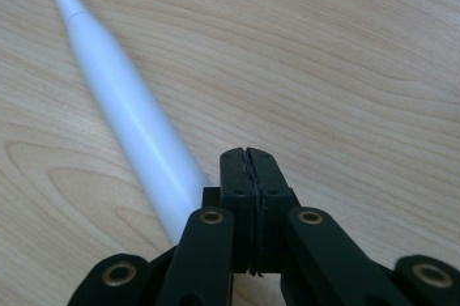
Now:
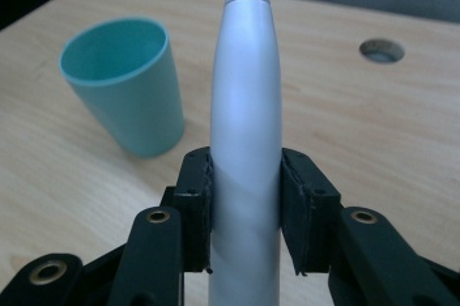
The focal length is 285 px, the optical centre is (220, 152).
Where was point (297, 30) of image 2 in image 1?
out of view
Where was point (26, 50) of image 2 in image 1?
out of view
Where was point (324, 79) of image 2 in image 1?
out of view
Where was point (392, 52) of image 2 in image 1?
out of view
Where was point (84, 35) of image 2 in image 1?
out of view
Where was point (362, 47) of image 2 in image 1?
out of view
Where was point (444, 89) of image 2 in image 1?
out of view
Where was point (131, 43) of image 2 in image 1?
out of view
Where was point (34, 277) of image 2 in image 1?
on the gripper
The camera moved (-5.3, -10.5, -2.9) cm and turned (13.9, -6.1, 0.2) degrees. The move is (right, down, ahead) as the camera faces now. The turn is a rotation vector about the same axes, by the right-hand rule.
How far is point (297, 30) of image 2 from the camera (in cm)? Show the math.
In image 1: out of view, so can't triangulate
Depth ≈ 38.1 cm
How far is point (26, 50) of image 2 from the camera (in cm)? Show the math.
In image 1: out of view, so can't triangulate
Depth ≈ 42.1 cm
